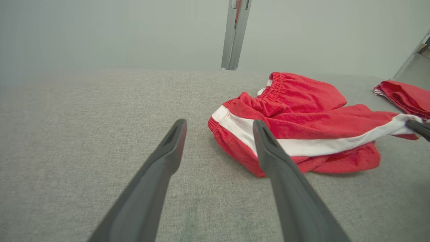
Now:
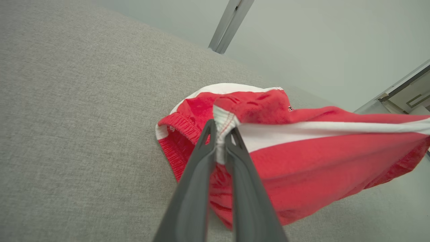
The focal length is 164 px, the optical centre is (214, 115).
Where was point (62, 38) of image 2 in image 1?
[106, 107]
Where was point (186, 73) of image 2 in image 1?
[213, 100]
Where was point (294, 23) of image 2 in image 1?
[295, 14]
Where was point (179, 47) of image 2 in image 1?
[198, 79]
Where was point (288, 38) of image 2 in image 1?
[295, 30]
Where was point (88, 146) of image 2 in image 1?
hidden
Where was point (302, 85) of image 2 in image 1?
[327, 69]
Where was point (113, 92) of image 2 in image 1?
[159, 139]
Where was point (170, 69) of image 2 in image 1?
[198, 101]
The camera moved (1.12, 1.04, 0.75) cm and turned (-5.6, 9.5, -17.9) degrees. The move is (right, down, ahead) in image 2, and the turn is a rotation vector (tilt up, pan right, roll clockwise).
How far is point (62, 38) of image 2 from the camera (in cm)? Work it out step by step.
In image 1: (106, 107)
Lens distortion: too large to triangulate
Depth by eye ~ 20.6 cm
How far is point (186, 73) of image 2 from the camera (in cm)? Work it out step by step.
In image 1: (213, 100)
Lens distortion: small
Corrected for the turn = (213, 100) rotated by (5.6, -9.5, 17.9) degrees = (193, 80)
Parallax in x = 193 - 186 = 7 px, too small to triangulate
Depth by eye ~ 27.2 cm
